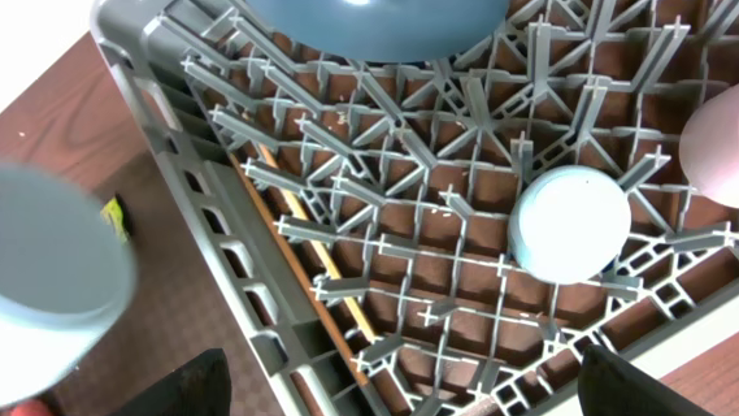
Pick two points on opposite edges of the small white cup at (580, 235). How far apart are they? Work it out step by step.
Actual size ≈ 5.8 cm
Edges: (530, 185), (608, 263)
Apparent size = √((608 − 530)² + (263 − 185)²) = 110 px
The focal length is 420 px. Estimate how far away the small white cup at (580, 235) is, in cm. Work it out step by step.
Distance = focal length × actual size ÷ apparent size = 420 × 5.8 ÷ 110 = 22.1 cm
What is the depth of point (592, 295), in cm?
30.9
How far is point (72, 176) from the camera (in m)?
0.473
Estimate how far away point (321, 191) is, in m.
0.364
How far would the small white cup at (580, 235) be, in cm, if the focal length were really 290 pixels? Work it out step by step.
Distance = focal length × actual size ÷ apparent size = 290 × 5.8 ÷ 110 = 15.3 cm
